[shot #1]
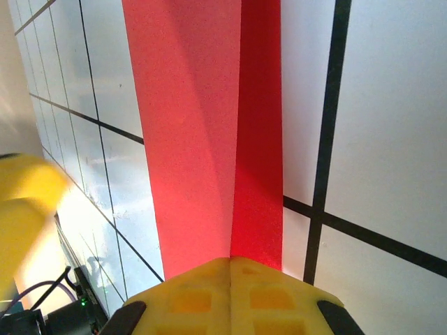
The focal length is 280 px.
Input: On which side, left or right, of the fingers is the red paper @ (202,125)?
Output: left
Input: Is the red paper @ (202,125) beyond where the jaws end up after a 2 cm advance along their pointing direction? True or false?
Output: True.
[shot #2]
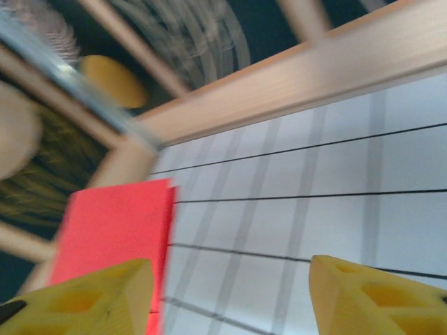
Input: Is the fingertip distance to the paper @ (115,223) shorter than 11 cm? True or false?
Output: False.
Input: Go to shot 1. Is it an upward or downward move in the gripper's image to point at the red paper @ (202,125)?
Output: up
